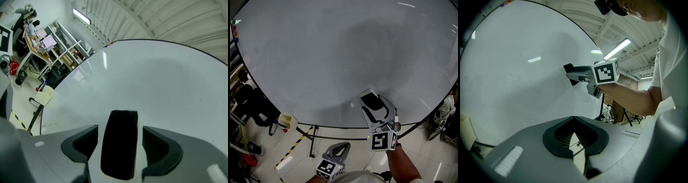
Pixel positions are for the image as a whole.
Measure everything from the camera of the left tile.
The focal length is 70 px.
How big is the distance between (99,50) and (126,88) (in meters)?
0.542

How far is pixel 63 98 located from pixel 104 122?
0.889 ft

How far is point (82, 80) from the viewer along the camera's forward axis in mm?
317

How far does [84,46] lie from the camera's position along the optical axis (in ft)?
10.788

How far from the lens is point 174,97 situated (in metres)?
0.119

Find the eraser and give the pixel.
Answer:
(119, 145)

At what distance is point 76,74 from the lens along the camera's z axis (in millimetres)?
410

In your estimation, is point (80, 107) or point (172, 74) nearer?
point (172, 74)

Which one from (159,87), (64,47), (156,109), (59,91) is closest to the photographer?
(156,109)

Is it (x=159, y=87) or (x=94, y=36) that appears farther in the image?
(x=94, y=36)

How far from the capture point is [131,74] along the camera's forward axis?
0.214m

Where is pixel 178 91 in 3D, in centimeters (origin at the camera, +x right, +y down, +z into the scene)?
(15.7, -0.1, 12.2)

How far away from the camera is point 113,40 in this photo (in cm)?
230.2

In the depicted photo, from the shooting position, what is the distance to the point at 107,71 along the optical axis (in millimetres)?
277

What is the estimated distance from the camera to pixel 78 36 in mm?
2650

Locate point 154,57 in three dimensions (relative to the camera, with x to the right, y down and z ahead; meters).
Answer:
(0.161, -0.138, 0.224)

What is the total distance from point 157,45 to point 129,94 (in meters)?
0.337

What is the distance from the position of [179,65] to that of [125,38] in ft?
7.638
